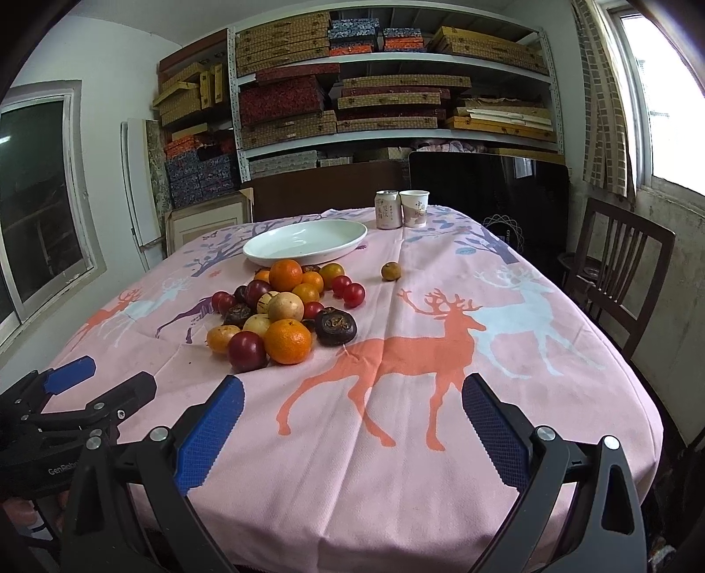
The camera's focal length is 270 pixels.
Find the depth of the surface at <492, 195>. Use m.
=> 1.187 m
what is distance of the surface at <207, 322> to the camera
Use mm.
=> 342 mm
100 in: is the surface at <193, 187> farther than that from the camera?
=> nope
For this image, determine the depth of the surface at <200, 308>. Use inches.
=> 15.0 in
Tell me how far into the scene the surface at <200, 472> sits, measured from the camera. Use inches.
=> 2.5 in
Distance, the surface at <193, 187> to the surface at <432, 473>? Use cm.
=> 187.6 cm
